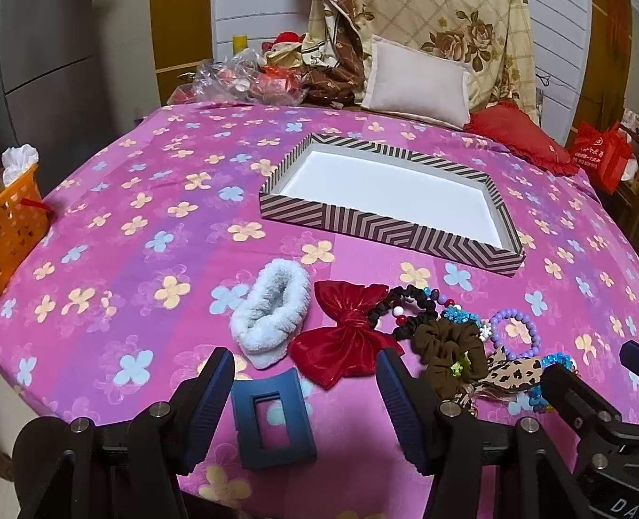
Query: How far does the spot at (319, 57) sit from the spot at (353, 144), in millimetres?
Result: 695
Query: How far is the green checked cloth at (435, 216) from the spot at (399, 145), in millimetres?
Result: not in view
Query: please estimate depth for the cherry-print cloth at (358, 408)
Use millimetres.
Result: can't see any cherry-print cloth
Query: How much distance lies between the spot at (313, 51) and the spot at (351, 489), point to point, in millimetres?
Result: 1205
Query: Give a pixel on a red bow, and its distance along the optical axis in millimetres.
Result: (344, 338), 220 mm
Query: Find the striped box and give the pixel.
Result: (391, 232)
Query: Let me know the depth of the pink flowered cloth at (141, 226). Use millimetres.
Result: 338
